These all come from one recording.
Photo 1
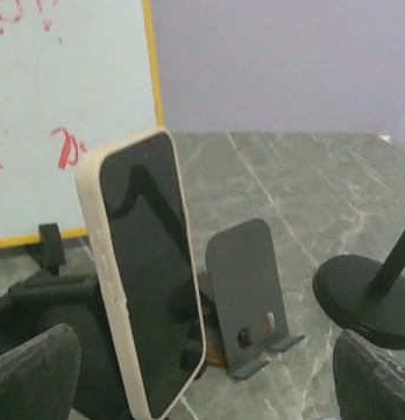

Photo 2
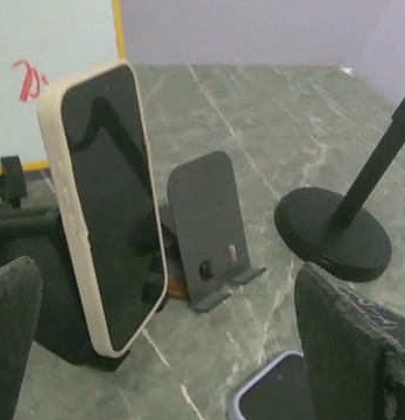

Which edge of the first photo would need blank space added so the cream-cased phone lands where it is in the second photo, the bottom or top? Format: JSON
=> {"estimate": "bottom"}
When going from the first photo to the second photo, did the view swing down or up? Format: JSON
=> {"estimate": "down"}
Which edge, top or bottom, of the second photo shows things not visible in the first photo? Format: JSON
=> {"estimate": "bottom"}
